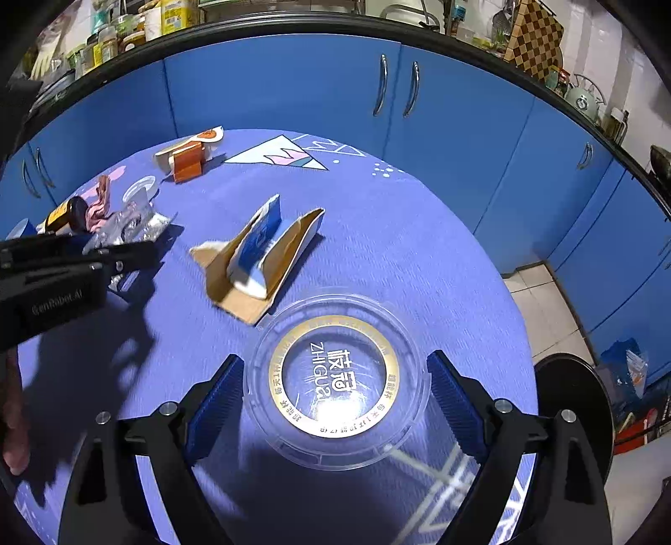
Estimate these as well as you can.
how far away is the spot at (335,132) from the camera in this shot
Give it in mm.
I'd estimate 392 mm.
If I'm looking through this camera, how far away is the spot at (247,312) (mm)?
133 mm from the camera.
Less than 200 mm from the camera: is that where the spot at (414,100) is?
Nope
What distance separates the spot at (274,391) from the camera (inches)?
4 in from the camera.
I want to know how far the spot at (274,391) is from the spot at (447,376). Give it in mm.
Somewhere around 71 mm.
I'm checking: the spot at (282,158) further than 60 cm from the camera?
Nope
